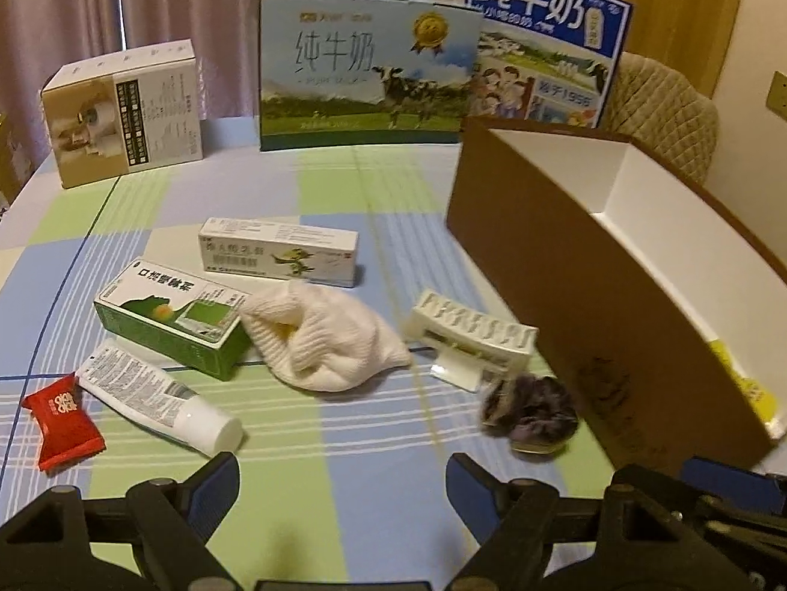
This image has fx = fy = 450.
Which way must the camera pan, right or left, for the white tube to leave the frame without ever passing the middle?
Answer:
right
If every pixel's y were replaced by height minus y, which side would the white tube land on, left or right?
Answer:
left
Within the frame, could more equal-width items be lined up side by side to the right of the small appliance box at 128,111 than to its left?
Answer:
yes
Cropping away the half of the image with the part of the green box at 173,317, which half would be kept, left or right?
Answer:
right
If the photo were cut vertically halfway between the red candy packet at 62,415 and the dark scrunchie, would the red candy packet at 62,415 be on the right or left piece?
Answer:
left
